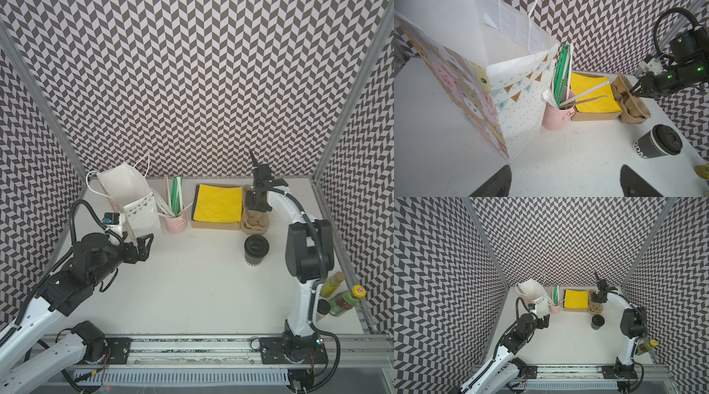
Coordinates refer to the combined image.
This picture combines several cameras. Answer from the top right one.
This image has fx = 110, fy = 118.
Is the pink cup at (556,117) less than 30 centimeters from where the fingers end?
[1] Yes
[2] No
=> 1
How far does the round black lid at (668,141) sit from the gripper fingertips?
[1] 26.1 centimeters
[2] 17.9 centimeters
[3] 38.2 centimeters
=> 3
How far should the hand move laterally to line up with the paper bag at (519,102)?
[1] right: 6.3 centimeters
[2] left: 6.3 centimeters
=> 2
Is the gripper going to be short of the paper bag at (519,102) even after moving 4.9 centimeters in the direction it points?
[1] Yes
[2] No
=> 1
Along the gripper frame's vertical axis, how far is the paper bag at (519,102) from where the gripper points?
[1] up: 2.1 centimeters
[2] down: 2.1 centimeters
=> 1
